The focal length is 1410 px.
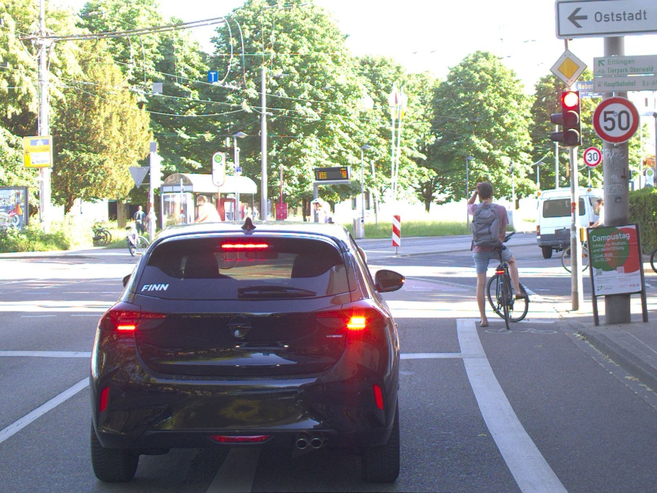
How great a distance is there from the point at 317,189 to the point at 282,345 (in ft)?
227

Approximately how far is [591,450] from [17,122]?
57095mm

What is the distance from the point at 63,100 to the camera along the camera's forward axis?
206 feet

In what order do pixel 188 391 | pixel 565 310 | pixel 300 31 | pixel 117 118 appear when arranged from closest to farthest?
pixel 188 391, pixel 565 310, pixel 117 118, pixel 300 31

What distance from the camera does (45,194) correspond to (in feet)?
203

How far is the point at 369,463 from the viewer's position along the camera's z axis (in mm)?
7591

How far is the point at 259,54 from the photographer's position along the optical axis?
7460 cm

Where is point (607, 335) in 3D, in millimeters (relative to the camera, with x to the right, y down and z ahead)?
(3162, 1007, 15949)

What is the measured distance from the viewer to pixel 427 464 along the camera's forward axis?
27.8ft

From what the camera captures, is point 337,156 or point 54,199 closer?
point 54,199

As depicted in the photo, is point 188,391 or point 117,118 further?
point 117,118

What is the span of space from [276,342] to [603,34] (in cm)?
1153

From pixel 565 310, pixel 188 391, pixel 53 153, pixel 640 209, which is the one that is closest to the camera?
pixel 188 391

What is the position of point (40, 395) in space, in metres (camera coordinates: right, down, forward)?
(-2.40, 1.23, 11.73)

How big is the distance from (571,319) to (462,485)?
12437 mm

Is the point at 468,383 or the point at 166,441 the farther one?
the point at 468,383

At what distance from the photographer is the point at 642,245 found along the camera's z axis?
33878mm

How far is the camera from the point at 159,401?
7.39m

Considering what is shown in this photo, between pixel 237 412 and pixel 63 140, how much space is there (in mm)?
49489

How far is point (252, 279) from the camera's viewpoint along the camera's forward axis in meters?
7.68

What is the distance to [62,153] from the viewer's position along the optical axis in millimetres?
55511

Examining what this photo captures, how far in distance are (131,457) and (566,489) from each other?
2.38 meters

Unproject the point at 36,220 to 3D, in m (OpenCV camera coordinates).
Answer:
(-11.72, -1.03, 56.57)
